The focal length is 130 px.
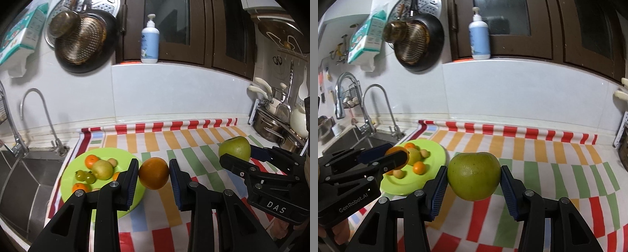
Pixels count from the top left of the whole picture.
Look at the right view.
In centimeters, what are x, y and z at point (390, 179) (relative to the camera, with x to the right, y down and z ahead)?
(-22.2, 14.0, 26.8)

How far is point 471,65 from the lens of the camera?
37.0cm

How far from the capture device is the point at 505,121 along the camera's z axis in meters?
0.427

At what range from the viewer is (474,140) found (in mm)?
420

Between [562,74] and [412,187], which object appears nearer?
[412,187]

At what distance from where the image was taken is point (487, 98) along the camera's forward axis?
0.410 metres

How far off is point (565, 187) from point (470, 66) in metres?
0.427

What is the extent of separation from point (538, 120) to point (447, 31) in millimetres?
453

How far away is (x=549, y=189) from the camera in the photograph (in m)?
0.225

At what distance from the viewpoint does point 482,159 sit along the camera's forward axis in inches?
3.98

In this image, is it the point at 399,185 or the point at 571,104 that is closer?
the point at 399,185

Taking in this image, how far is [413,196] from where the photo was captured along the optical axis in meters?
0.065

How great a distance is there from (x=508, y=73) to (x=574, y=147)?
331 millimetres

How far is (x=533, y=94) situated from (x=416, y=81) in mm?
427

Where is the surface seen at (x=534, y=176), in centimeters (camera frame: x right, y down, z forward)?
(15.0, 11.9, 26.8)

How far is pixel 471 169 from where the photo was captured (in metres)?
0.096

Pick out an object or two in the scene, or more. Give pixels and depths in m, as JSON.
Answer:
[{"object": "large green apple", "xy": [473, 176], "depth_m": 0.094}]

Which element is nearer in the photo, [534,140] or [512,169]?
[512,169]
